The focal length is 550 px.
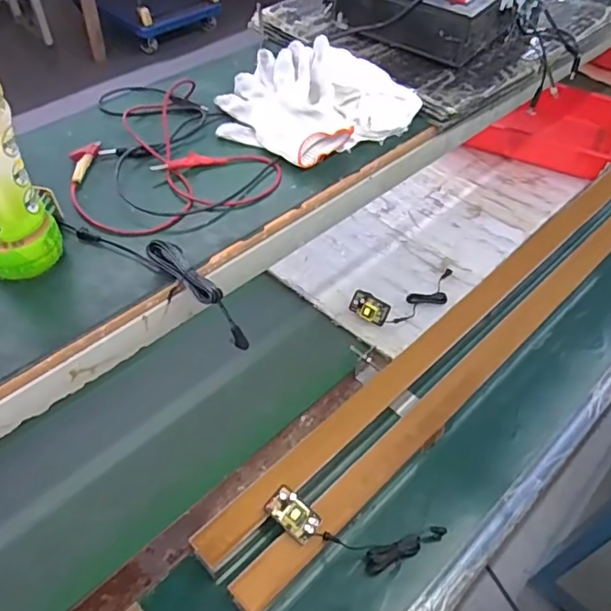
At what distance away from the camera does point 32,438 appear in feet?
2.79

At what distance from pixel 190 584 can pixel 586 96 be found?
1489 mm

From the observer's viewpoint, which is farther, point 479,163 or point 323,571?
point 479,163

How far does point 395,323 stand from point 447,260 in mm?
226

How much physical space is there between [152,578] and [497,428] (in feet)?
1.92

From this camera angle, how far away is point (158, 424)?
0.93 meters

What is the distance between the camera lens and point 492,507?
81.1 cm

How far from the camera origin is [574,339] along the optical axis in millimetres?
1046

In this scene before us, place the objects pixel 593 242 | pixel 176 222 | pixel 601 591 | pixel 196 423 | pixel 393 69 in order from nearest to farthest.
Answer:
pixel 176 222 → pixel 393 69 → pixel 196 423 → pixel 593 242 → pixel 601 591

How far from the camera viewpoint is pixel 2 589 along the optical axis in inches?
29.14

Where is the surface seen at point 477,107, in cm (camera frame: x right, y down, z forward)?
(21.6, -24.9, 69.0)

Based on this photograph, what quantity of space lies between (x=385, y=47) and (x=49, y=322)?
22.27 inches

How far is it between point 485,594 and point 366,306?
0.98 m

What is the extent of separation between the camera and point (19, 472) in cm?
83.7

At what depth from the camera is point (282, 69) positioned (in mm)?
668

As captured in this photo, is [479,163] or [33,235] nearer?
[33,235]

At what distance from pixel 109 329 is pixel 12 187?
13.4cm

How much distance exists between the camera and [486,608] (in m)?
1.47

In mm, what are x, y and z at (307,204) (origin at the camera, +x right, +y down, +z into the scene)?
(2, -105, 569)

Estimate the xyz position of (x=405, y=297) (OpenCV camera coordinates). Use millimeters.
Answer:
(196, -15, 1078)

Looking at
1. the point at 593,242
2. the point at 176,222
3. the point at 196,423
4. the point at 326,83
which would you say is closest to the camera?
the point at 176,222

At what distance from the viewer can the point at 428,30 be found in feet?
2.28

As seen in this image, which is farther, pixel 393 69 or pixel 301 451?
pixel 301 451
